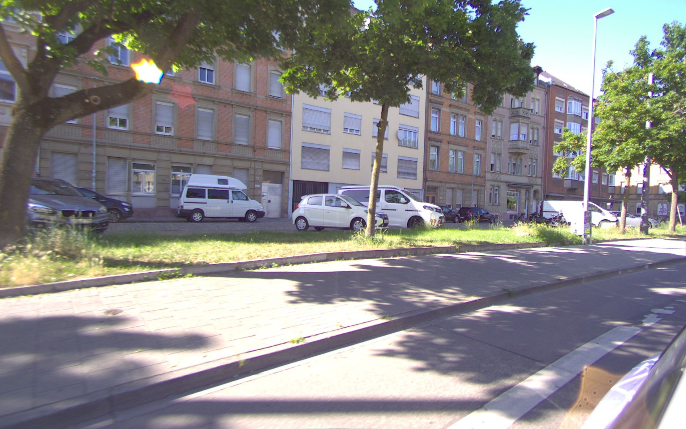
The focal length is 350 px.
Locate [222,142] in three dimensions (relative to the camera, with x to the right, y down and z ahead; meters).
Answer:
(-7.52, -4.20, 22.95)

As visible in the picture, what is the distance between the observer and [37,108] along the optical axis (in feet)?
19.3

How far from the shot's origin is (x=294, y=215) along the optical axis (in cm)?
1412

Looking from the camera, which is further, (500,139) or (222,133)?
(500,139)

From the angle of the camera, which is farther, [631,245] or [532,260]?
[631,245]

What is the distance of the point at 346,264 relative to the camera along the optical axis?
23.9 ft

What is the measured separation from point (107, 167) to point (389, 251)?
59.9 feet

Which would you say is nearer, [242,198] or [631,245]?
[631,245]

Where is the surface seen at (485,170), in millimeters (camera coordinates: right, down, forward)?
(15664, -4129, 37944)

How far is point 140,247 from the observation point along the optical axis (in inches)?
274

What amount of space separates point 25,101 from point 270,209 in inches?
769

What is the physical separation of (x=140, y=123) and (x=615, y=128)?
2525 cm

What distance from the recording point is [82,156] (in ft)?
62.3

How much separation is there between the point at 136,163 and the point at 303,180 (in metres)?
10.8

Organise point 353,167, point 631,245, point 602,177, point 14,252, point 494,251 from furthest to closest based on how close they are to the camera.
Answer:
point 602,177
point 353,167
point 631,245
point 494,251
point 14,252

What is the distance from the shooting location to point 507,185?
39810 millimetres

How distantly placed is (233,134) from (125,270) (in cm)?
1904

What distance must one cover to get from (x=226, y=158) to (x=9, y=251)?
18026mm

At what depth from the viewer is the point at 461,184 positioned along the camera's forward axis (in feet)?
118

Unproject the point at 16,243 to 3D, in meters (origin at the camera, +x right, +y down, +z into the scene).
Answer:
(-5.16, 0.51, 5.69)

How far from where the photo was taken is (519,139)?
129 feet

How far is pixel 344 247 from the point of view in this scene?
837cm

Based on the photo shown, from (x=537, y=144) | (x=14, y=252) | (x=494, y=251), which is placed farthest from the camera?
(x=537, y=144)
